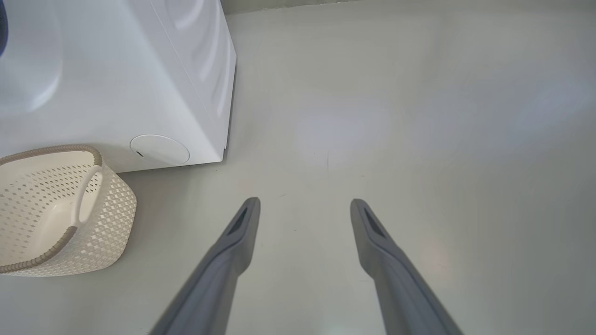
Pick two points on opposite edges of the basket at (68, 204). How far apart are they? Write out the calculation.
Actual size: about 22.1 cm
Endpoints: (68, 145), (68, 274)
Size in the image = 274 - 145 = 129 px
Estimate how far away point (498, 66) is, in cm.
59.9
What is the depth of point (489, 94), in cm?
54.8
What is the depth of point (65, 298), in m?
0.395
